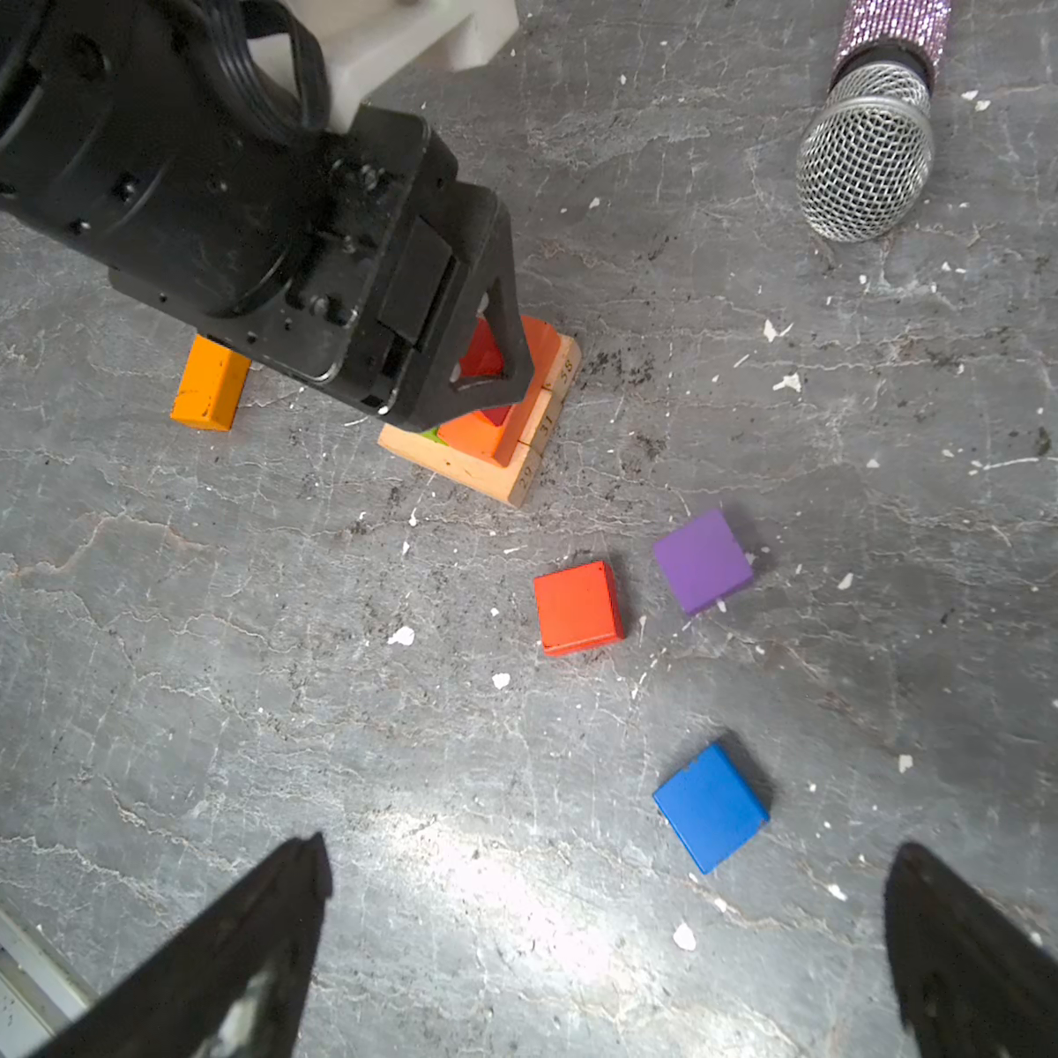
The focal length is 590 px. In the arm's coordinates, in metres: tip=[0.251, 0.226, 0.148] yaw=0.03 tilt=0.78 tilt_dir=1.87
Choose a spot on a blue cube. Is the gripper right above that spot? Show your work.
Blue cube: at (710, 805)
Spot straight below the gripper: (688, 782)
Offset right in the image ≈ 0.008 m
Offset up in the image ≈ -0.007 m
Image right, in the arm's axes = (cos(yaw), sin(yaw)) = (cos(0.03), sin(0.03)) = (1.000, 0.030)
Image up, in the arm's axes = (-sin(yaw), cos(yaw)) = (-0.030, 1.000)
Move = offset right · image right + offset up · image up = 0.008 · (1.000, 0.030) + (-0.007) · (-0.030, 1.000) = (0.008, -0.007) m
Goal = tip + move = (0.251, 0.226) + (0.008, -0.007) = (0.259, 0.219) m
Length of the move = √(0.008² + (-0.007)²) = 0.011 m
Lined up (within 0.02 m)? 0.011 < 0.02, so yes
